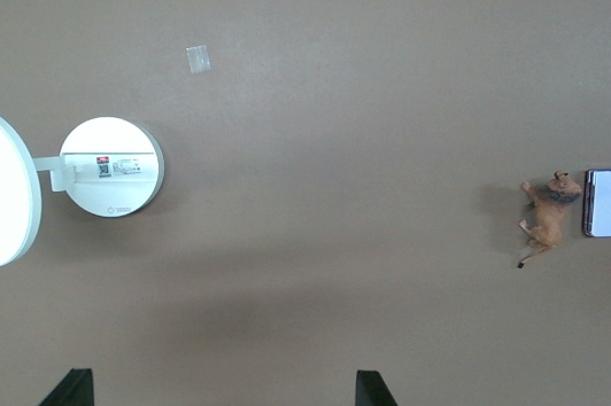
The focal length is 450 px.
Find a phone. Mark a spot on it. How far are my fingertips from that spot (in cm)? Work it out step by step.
Where the fingertips would meet: at (226, 380), depth ≈ 16.4 cm
Phone: at (600, 202), depth ≈ 55.5 cm
Ahead = object depth − fingertip depth = 55.5 − 16.4 = 39.1 cm
Right of the fingertips ≈ 44.6 cm
Down from the fingertips ≈ -7.5 cm
Straight-line distance = √(ahead² + right² + down²) = √(39.1² + 44.6² + (-7.5)²) = 59.8 cm
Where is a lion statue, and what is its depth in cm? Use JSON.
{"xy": [547, 215], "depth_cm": 53.2}
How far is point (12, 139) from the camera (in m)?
0.301
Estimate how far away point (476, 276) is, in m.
0.581
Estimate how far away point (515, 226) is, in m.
0.571
